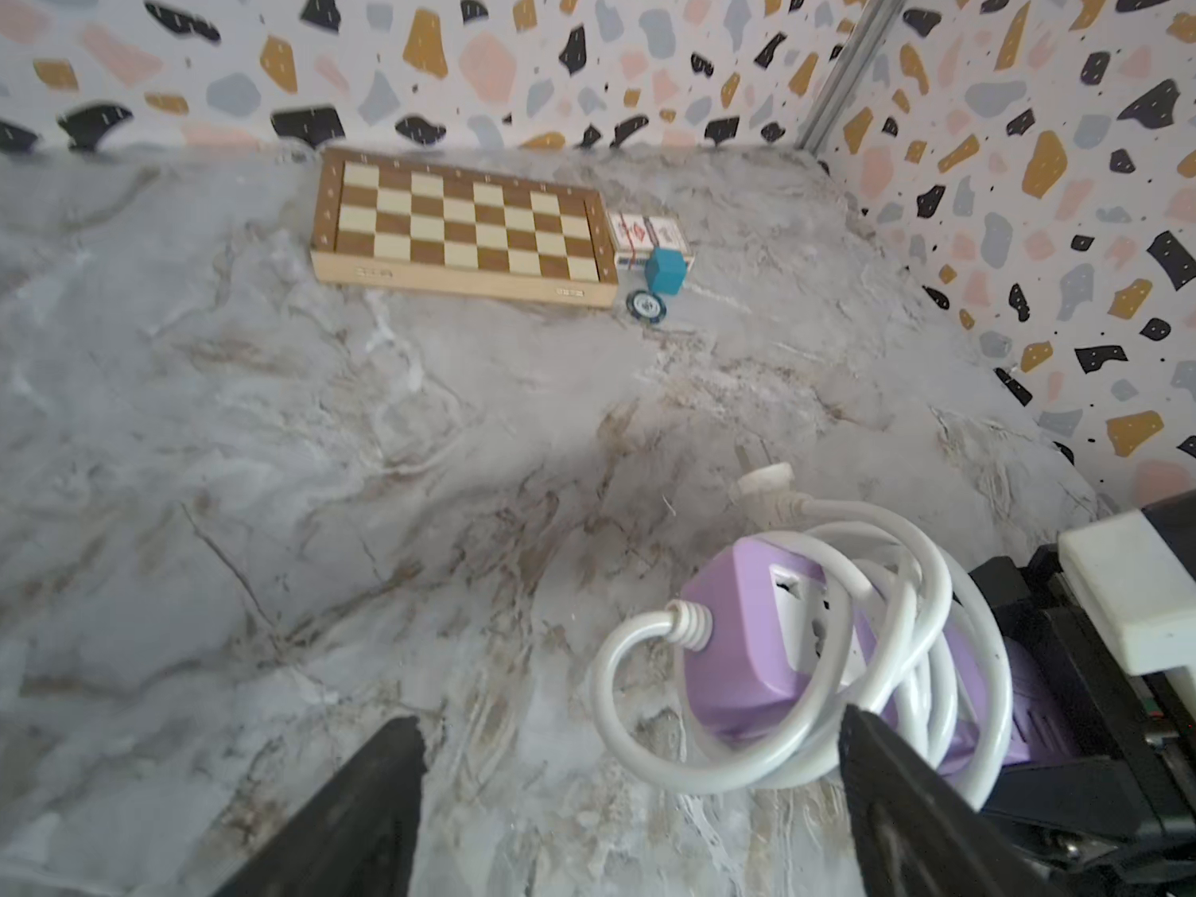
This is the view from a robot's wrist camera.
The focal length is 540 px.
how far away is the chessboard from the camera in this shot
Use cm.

43.0

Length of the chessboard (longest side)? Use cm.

23.6

